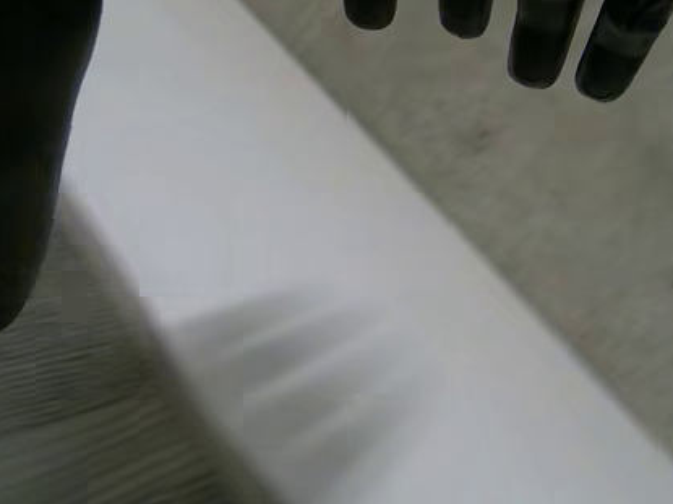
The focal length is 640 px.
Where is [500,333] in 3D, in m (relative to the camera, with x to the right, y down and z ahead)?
(0.127, 0.063, 0.495)

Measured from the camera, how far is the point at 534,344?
1.705 feet

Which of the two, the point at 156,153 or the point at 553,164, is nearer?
the point at 156,153

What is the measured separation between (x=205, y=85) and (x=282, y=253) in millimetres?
163

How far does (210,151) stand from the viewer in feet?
1.329

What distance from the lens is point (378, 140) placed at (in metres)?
0.613

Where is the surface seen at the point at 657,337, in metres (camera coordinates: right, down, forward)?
(0.262, 0.070, 0.516)

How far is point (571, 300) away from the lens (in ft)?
1.791

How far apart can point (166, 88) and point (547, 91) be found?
30.8 centimetres

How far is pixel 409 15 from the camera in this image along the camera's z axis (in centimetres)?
58.3

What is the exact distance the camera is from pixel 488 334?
0.482 meters

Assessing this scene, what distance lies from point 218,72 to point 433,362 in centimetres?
27.7

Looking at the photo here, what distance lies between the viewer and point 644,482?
0.468 m

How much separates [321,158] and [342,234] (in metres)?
0.092

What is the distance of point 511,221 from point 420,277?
0.134 m

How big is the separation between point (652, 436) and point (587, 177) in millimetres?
224

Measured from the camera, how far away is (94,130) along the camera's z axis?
1.124 ft

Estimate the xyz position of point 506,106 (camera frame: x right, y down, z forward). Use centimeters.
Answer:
(14.7, -12.6, 55.1)

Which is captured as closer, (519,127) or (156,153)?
(156,153)

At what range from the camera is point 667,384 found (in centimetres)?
51.7
